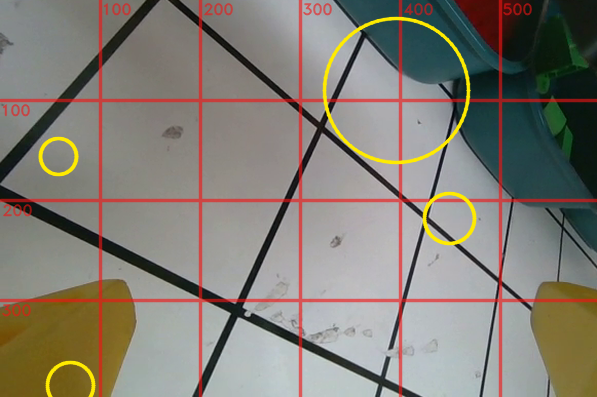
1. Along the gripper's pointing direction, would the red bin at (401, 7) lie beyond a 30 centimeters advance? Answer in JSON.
{"estimate": false}
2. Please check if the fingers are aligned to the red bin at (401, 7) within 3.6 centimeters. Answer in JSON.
{"estimate": false}
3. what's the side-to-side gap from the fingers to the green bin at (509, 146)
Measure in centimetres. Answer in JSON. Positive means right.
{"right_cm": 12.4}
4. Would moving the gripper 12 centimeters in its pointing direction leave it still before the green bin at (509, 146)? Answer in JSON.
{"estimate": true}
